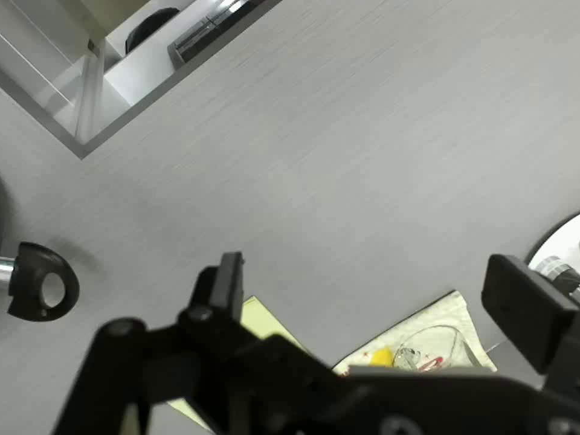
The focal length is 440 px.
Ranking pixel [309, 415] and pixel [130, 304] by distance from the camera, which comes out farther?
pixel [130, 304]
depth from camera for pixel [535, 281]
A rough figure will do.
5 inches
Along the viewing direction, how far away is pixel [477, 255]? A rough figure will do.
27 inches
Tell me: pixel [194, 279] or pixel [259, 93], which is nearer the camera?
pixel [259, 93]
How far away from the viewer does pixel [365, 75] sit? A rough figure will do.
19 inches
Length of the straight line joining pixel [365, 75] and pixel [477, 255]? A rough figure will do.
14 inches
